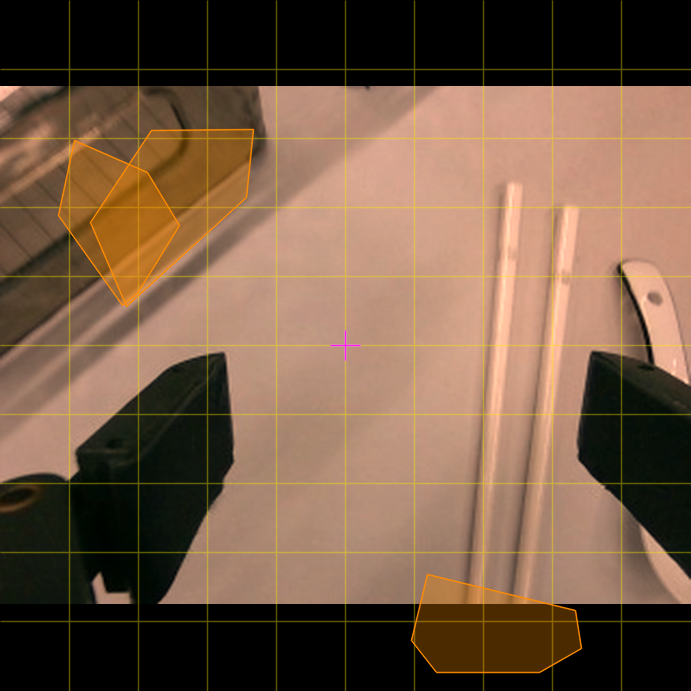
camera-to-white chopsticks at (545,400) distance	17.8 cm
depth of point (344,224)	19.0 cm
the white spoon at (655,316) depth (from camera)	17.4 cm
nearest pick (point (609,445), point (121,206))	Point (609,445)
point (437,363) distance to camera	18.0 cm
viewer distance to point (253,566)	16.4 cm
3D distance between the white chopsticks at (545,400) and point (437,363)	4.4 cm
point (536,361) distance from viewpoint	18.1 cm
